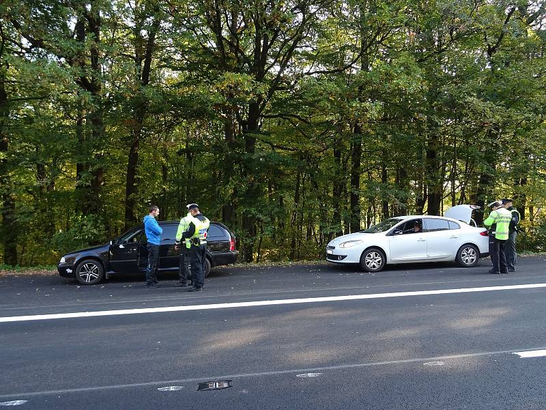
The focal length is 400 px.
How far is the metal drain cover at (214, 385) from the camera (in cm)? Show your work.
Edges: (197, 386), (231, 384)
Physical span ≈ 32.7 cm
Apparent span = √((231 - 197)² + (386 - 384)²) = 34 px
Depth = focal length × physical span / apparent span = 400 × 32.7 / 34 = 384.7 cm
